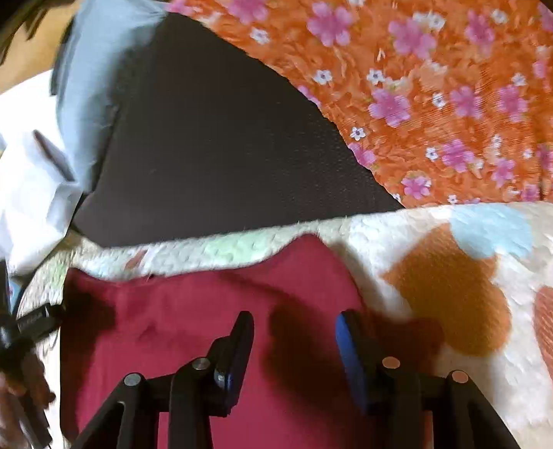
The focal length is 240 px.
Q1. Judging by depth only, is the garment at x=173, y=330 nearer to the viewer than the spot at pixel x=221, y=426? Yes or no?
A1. no

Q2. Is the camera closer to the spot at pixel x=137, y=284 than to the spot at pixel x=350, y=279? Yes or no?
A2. no

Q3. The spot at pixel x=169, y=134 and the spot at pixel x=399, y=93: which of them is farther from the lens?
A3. spot at pixel x=169, y=134

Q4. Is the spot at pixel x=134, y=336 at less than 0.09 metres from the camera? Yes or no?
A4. no

